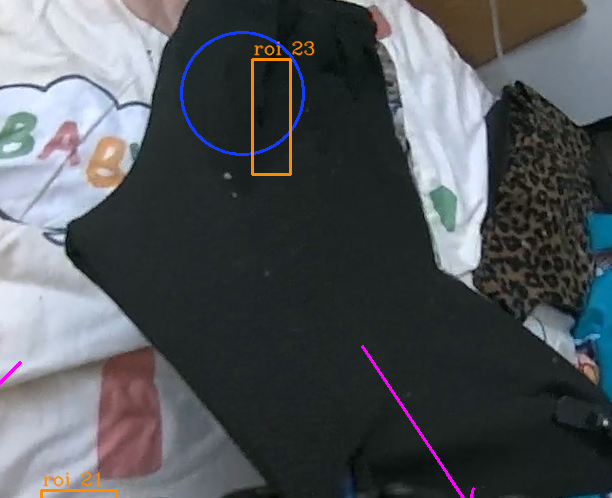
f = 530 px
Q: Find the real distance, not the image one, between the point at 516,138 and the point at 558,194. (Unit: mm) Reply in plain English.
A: I'd say 96 mm.
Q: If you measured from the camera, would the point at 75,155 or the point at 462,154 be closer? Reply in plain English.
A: I'd say the point at 75,155.
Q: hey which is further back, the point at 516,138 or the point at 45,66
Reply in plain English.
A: The point at 516,138 is deeper.
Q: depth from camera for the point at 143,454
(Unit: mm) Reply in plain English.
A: I'd say 305 mm.
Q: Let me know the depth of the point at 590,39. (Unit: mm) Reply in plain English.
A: Approximately 670 mm.
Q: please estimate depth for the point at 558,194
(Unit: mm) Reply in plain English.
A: About 648 mm from the camera.
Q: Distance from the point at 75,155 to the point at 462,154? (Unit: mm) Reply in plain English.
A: I'd say 474 mm.
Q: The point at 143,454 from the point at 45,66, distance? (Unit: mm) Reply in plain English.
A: I get 284 mm.
